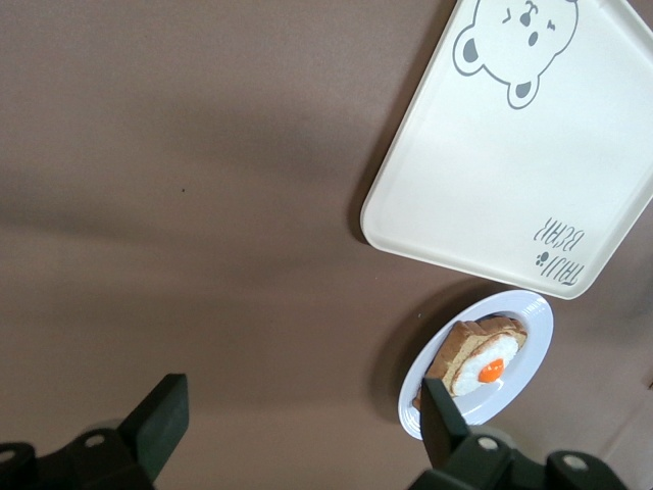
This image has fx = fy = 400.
- Is the surface at <311, 43> in excess of 400 mm from the lens? Write 1 for yes and 0 for no.
- 0
- What depth does the camera see the plate at pixel <531, 356> at?
- 495 mm.
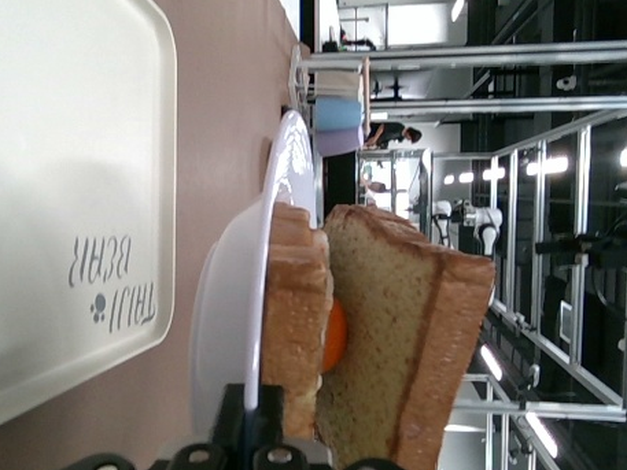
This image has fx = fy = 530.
- Is the surface at <39, 44> in excess of 110 mm from the lens? Write 1 for yes and 0 for no.
- 1
- What depth does the camera see the surface at <397, 359> at?
- 189 mm.
